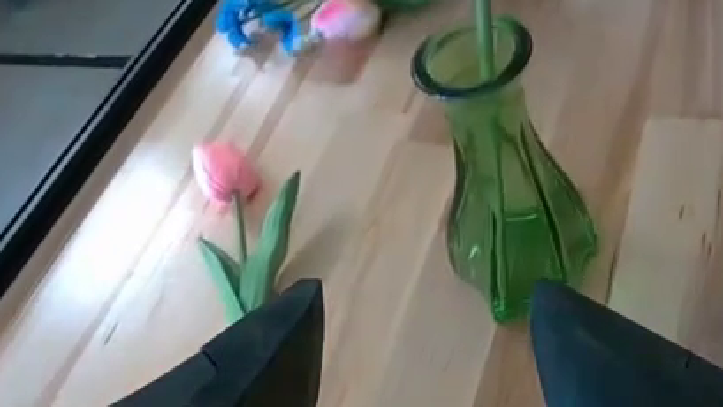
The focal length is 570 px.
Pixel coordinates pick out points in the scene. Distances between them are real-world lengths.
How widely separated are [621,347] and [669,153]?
0.231 metres

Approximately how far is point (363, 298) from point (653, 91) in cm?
18.6

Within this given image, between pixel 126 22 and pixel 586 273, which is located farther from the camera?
pixel 126 22

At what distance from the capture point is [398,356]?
26.2 centimetres

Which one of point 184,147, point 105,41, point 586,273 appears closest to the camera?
point 586,273

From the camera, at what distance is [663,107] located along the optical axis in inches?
11.33

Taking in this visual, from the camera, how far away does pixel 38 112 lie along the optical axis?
7.788 feet

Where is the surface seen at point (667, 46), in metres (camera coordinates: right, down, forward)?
(0.169, -0.086, 0.310)

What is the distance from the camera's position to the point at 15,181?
2.137 metres

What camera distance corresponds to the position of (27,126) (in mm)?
2334

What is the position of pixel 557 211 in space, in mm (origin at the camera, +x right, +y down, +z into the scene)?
(76, 3, 218)

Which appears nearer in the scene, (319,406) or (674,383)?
(674,383)

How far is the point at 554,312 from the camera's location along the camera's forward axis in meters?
0.091

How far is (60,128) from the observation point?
224.4cm

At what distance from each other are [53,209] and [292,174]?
7.47 inches

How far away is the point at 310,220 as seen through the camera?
1.078ft

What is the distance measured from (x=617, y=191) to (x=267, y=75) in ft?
0.861

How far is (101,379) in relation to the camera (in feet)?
1.037

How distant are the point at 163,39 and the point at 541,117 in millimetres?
331

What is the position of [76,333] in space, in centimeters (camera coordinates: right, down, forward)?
(-16.8, 7.7, 34.3)

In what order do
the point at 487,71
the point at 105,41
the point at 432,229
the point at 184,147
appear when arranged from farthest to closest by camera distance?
the point at 105,41 → the point at 184,147 → the point at 432,229 → the point at 487,71

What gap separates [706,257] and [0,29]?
11.541ft

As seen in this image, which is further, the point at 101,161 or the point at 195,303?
the point at 101,161
